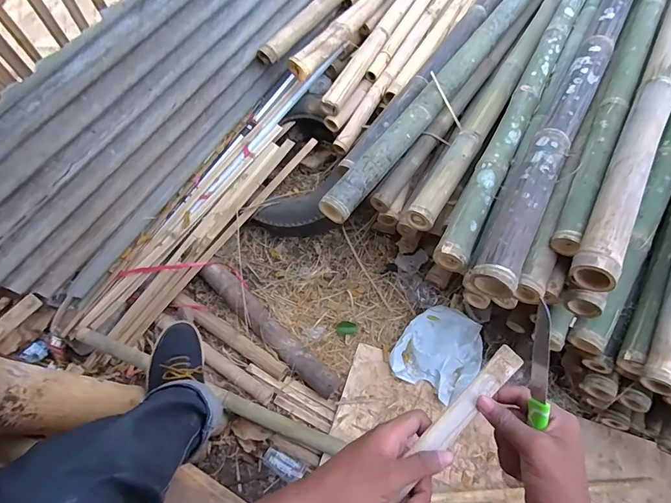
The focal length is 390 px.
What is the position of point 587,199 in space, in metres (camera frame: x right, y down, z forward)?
(0.556, -0.114, 0.825)

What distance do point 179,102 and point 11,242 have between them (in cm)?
62.3

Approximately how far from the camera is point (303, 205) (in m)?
1.408

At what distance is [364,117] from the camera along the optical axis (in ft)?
4.590

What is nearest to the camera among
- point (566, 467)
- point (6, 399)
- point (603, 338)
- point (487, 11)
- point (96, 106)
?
point (566, 467)

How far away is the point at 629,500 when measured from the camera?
45.78 inches

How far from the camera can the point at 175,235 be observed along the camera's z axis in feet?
4.611

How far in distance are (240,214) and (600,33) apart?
126.8cm

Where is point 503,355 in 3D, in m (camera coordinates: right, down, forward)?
(0.160, 0.099, 0.361)

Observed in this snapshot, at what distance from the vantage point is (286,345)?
1290 millimetres

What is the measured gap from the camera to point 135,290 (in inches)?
54.16

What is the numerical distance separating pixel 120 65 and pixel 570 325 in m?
1.424

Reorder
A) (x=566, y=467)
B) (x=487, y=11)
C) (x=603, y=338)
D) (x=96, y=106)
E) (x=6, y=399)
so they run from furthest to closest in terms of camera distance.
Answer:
(x=487, y=11), (x=96, y=106), (x=603, y=338), (x=6, y=399), (x=566, y=467)

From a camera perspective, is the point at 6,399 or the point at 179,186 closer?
the point at 6,399

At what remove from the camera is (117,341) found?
133.9cm

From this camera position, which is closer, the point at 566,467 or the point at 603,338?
the point at 566,467

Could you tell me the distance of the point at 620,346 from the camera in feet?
3.184

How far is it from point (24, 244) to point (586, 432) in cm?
182.5

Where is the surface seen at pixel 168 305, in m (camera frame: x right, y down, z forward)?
(-0.575, 0.188, 1.412)

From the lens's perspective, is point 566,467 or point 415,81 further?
point 415,81

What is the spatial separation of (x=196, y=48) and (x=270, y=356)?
102.6 cm

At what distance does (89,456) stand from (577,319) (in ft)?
3.578

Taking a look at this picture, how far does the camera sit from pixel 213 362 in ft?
4.379
